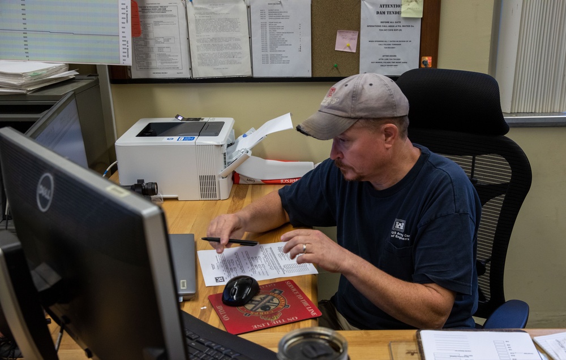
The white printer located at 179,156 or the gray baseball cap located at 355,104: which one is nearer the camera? The gray baseball cap is closer to the camera.
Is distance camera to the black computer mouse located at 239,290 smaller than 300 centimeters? yes
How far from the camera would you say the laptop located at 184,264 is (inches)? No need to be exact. About 75 inches.
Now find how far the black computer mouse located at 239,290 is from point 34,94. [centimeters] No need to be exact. Somewhere around 94 centimeters.
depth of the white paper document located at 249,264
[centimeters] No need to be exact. It's roughly 193 centimeters from the lens.
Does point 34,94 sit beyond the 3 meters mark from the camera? no
